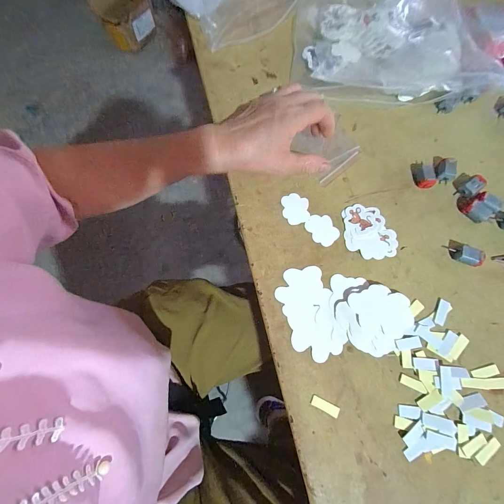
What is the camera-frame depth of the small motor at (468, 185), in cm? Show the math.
Edges: (453, 184), (487, 182)
Real size across the line of sight ≈ 4.3 cm
Size in the image = √((487 - 453)² + (184 - 182)²) = 34 px
Focal length ≈ 270 px
Distance from the camera = focal length × real size / size in the image = 270 × 4.3 / 34 = 34.1 cm
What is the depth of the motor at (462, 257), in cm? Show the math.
Edges: (445, 246), (484, 260)
Real size across the line of sight ≈ 4.8 cm
Size in the image = √((484 - 445)² + (260 - 246)²) = 41 px
Distance from the camera = focal length × real size / size in the image = 270 × 4.8 / 41 = 31.6 cm
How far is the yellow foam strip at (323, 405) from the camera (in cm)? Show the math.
Edges: (311, 399), (339, 414)
Real size across the line of sight ≈ 3.2 cm
Size in the image = √((339 - 311)² + (414 - 399)²) = 32 px
Distance from the camera = focal length × real size / size in the image = 270 × 3.2 / 32 = 27.0 cm
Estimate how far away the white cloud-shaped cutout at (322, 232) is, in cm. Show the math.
Edges: (311, 215), (332, 244)
Real size across the line of sight ≈ 4.4 cm
Size in the image = √((332 - 311)² + (244 - 215)²) = 36 px
Distance from the camera = focal length × real size / size in the image = 270 × 4.4 / 36 = 33.0 cm
